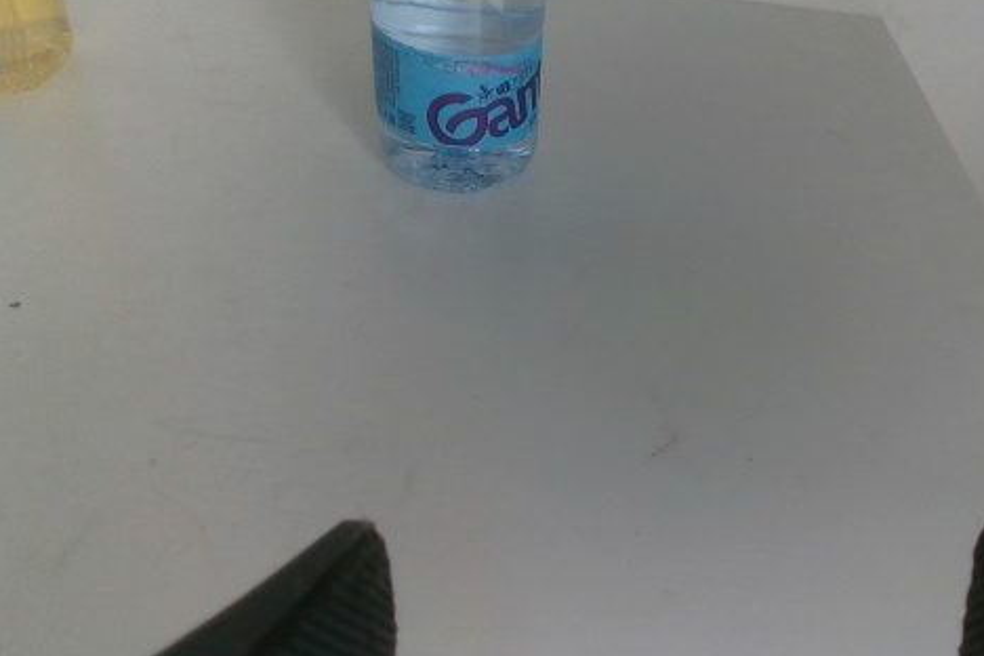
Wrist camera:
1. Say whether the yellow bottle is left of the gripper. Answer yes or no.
Yes
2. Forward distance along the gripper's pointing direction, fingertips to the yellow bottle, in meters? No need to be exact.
0.32m
